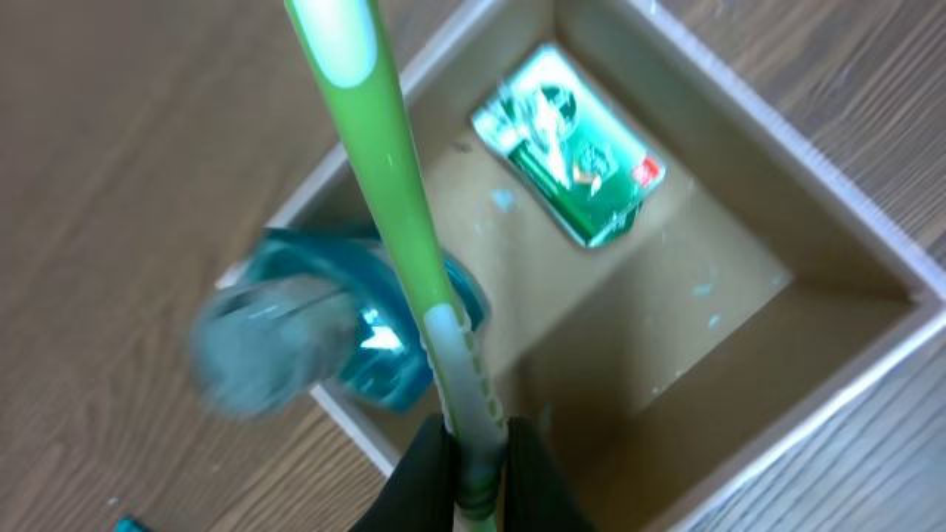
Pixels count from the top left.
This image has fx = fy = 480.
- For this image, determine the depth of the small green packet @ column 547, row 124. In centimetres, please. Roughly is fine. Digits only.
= 24
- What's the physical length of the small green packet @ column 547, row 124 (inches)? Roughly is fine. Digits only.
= 4
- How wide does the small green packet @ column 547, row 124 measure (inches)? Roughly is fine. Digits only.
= 2
